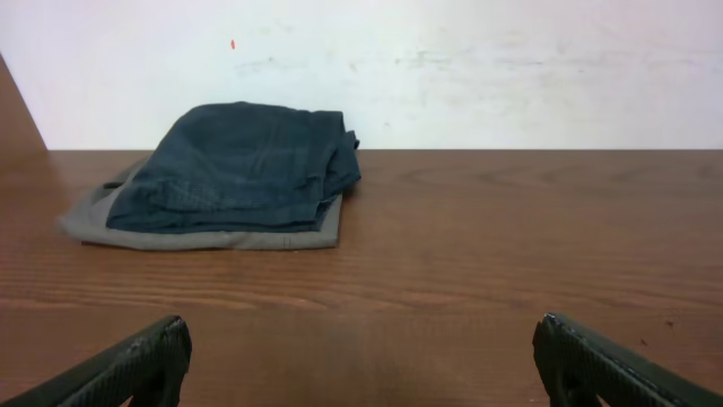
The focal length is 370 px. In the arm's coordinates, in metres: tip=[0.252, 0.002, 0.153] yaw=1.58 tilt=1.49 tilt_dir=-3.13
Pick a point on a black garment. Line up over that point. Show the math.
Black garment: at (250, 169)
Spot straight below the gripper: below the picture
Offset right in the picture ≈ -0.137 m
Offset up in the picture ≈ 0.343 m
Picture right, in the arm's axes = (cos(yaw), sin(yaw)) = (cos(1.58), sin(1.58)) = (-0.009, 1.000)
Picture up, in the arm's axes = (-sin(yaw), cos(yaw)) = (-1.000, -0.009)
Move = offset right × picture right + offset up × picture up = -0.137 × (-0.009, 1.000) + 0.343 × (-1.000, -0.009) = (-0.342, -0.140) m
Goal = tip + move = (0.252, 0.002) + (-0.342, -0.140) = (-0.090, -0.138) m
Distance to move = √((-0.342)² + (-0.140)²) = 0.370 m
Lined up before moving (within 0.02 m)? 0.370 ≥ 0.02, so no
